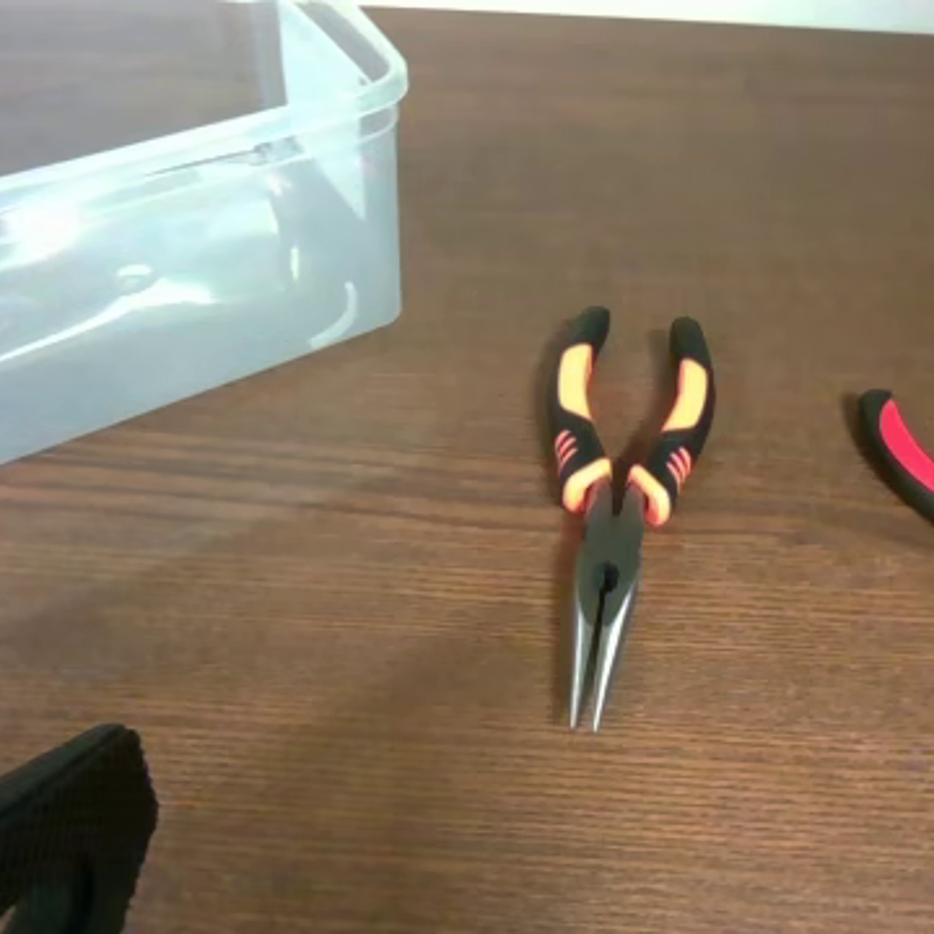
Image up/down needed from the gripper's centerline for the container located at column 68, row 190: up
the container located at column 68, row 190 horizontal side vs hand: left
approach-axis distance from the gripper tips to the container located at column 68, row 190: 16.1 centimetres
